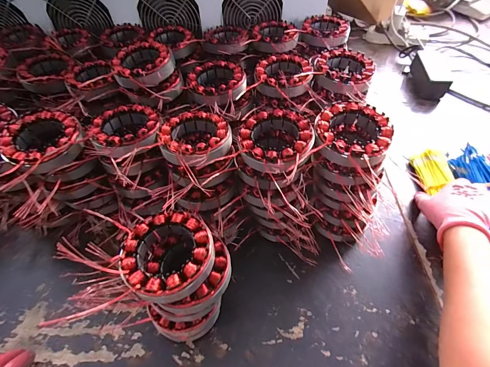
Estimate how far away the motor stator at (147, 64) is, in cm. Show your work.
Edge pixels: (111, 64), (175, 64)
True size ≈ 9.5 cm
Size in pixels = 175 - 111 = 64 px
Focal length ≈ 270 px
Distance from the camera = focal length × true size / size in pixels = 270 × 9.5 / 64 = 40.1 cm
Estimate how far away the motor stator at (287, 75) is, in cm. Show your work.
Edge pixels: (254, 75), (313, 75)
True size ≈ 9.0 cm
Size in pixels = 313 - 254 = 59 px
Distance from the camera = focal length × true size / size in pixels = 270 × 9.0 / 59 = 41.2 cm
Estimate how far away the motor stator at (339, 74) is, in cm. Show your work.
Edge pixels: (313, 67), (375, 67)
True size ≈ 9.3 cm
Size in pixels = 375 - 313 = 62 px
Distance from the camera = focal length × true size / size in pixels = 270 × 9.3 / 62 = 40.5 cm
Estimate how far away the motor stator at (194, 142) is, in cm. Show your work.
Edge pixels: (157, 138), (232, 138)
True size ≈ 9.1 cm
Size in pixels = 232 - 157 = 75 px
Distance from the camera = focal length × true size / size in pixels = 270 × 9.1 / 75 = 32.8 cm
